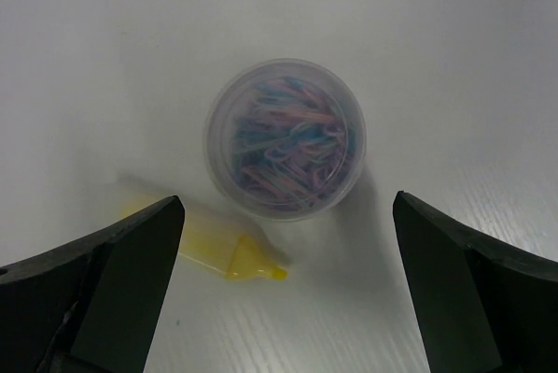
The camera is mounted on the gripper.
Operator: How far left/right must the TCP travel to sit in line with the yellow marker in inches?
Robot: Roughly 1.4 in left for the yellow marker.
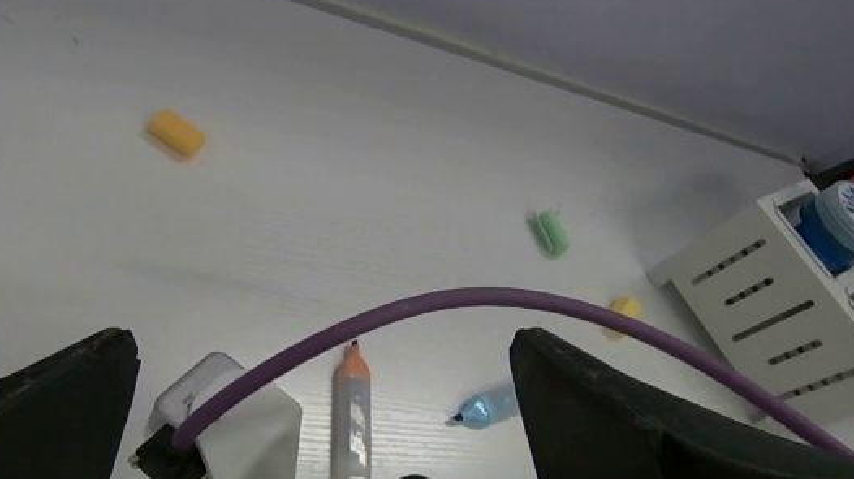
Operator: How far left/right must the TCP travel to sit in line with the blue marker located at [484, 408] in inches?
Robot: Roughly 4.3 in right for the blue marker located at [484, 408].
